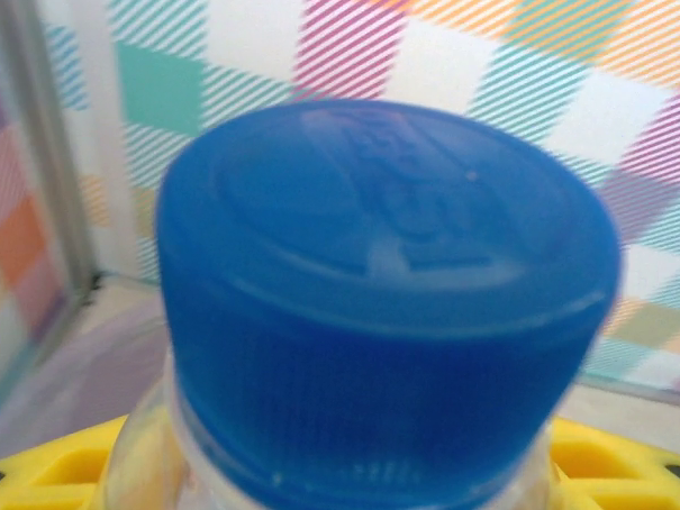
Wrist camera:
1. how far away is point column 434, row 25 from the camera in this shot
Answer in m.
0.385
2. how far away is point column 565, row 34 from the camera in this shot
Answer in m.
0.384
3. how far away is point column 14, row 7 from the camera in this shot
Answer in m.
0.370
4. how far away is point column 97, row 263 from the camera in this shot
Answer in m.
0.627
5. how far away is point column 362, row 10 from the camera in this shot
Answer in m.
0.380
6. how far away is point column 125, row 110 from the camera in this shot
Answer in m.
0.460
